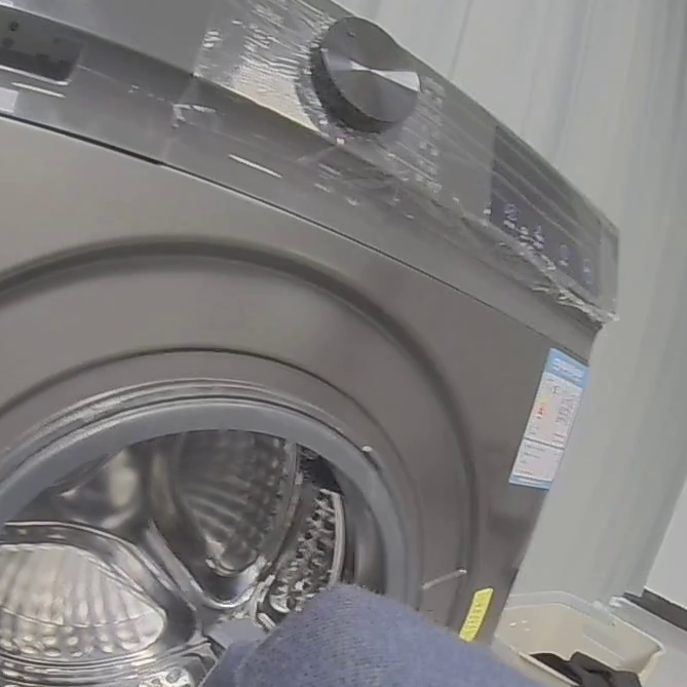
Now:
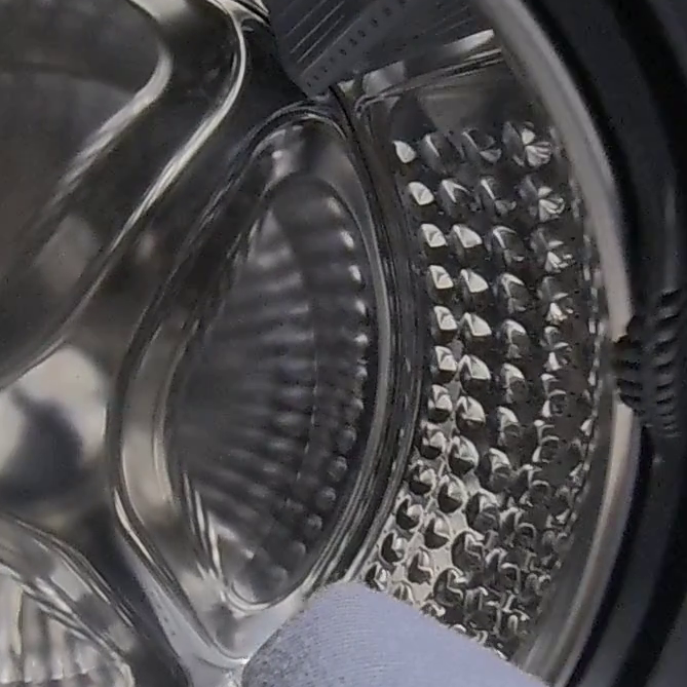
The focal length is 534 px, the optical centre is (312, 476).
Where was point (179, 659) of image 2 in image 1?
[191, 607]
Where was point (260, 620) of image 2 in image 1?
[235, 580]
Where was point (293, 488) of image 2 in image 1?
[249, 505]
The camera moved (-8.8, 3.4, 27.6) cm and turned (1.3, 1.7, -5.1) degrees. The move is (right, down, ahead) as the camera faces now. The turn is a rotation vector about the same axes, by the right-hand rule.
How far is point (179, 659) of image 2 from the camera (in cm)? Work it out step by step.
Same point in image 1: (191, 607)
Lens distortion: too large to triangulate
Depth ≈ 36.3 cm
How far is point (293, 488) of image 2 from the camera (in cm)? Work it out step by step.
Same point in image 1: (249, 505)
Lens distortion: small
Without the rotation = (249, 505) rotated by (-1.3, -1.7, 5.1) degrees = (230, 511)
Shift in x = 230 - 293 = -63 px
Pixels from centre = 230 - 312 = -82 px
Depth = (focal length · move right - pixels from centre · move ahead) / shift = (534 · (-8.8) - (-82) · 27.6) / (-63) = (-4699.2 - (-2263.2)) / (-63) = -2436 / (-63) = 38.7 cm
